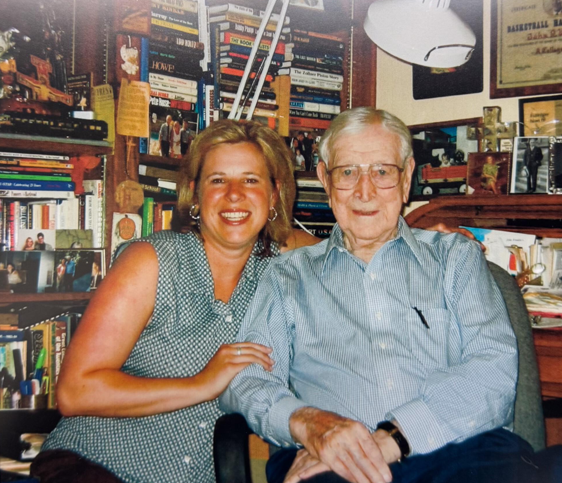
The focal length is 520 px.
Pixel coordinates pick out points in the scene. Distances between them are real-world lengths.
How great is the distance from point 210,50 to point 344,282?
143 centimetres

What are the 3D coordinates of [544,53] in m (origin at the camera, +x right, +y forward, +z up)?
(1.10, 2.16, 0.79)

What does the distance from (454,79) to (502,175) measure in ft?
1.99

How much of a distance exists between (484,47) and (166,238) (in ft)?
5.61

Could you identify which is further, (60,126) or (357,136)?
(60,126)

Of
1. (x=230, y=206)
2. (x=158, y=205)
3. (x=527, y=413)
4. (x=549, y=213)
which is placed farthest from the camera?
(x=158, y=205)

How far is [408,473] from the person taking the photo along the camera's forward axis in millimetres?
1172

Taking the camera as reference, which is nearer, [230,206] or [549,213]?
[230,206]

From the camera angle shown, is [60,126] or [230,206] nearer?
[230,206]

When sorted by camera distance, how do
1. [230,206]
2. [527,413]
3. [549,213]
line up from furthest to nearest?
[549,213], [230,206], [527,413]

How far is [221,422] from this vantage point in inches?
46.6

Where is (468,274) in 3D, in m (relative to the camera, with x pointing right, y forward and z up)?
(0.49, 1.35, -0.09)

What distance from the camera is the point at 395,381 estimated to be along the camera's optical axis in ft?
4.31

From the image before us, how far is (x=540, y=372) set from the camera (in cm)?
156

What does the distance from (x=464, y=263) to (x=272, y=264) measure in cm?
55

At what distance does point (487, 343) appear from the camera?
4.07 feet

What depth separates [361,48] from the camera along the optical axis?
2.62m

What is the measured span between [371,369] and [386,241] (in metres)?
0.39

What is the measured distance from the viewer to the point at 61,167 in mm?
2069

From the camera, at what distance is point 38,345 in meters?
1.99

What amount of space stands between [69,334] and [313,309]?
3.72 feet

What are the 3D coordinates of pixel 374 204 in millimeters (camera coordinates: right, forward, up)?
(264, 1460, 105)

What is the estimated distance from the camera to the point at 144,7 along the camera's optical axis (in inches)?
85.7
